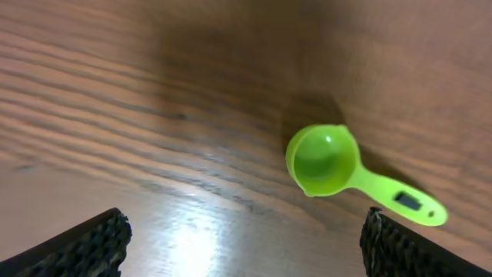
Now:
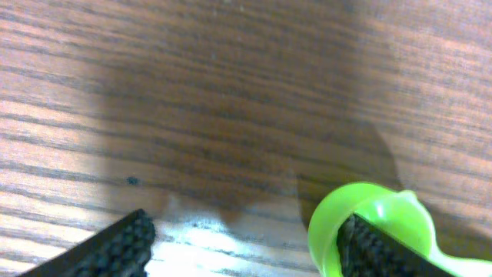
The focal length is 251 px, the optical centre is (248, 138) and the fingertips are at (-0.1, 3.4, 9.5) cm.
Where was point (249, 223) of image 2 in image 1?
[251, 149]
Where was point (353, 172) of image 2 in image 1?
[316, 121]
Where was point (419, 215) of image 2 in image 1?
[348, 141]
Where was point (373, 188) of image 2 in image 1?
[322, 125]
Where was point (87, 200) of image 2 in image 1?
[153, 126]
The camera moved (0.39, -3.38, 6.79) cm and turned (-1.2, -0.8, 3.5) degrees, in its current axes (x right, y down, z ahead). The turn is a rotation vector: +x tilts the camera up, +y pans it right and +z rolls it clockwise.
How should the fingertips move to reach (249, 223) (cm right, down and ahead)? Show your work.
Match in image 1: (251, 149)
Lens distortion: small
With the camera's turn undone = (251, 149) rotated by (1.2, 0.8, -3.5) degrees = (255, 143)
Disparity in y = 143 - 223 = -80 px
Pixels from centre = 143 - 138 = 5 px
Depth = (focal length * move down - pixels from centre * move ahead) / disparity = (251 * (-3.38) - 5 * 6.79) / (-80) = (-848.38 - 33.95) / (-80) = -882.33 / (-80) = 11.0 cm
Right of the camera = (x - centre x) * depth / focal length = (249 - 248) * 11.0 / 251 = 0.0 cm
Down from the camera = (y - centre y) * depth / focal length = (223 - 138) * 11.0 / 251 = 3.7 cm
From the fingertips = (right, down, depth) - fingertips = (0.0, 3.7, 11.0) - (-0.1, 3.4, 9.5) = (0.1, 0.3, 1.5) cm
Between the fingers? maybe
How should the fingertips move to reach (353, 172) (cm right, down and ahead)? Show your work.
Match in image 1: (316, 121)
Lens distortion: small
With the camera's turn undone = (316, 121) rotated by (1.2, 0.8, -3.5) degrees = (319, 111)
Disparity in y = 111 - 172 = -61 px
Pixels from centre = 111 - 138 = -27 px
Depth = (focal length * move down - pixels from centre * move ahead) / disparity = (251 * (-3.38) - (-27) * 6.79) / (-61) = (-848.38 - (-183.33)) / (-61) = -665.05 / (-61) = 10.9 cm
Right of the camera = (x - centre x) * depth / focal length = (353 - 248) * 10.9 / 251 = 4.6 cm
Down from the camera = (y - centre y) * depth / focal length = (172 - 138) * 10.9 / 251 = 1.5 cm
From the fingertips = (right, down, depth) - fingertips = (4.6, 1.5, 10.9) - (-0.1, 3.4, 9.5) = (4.7, -1.9, 1.4) cm
Between the fingers? no
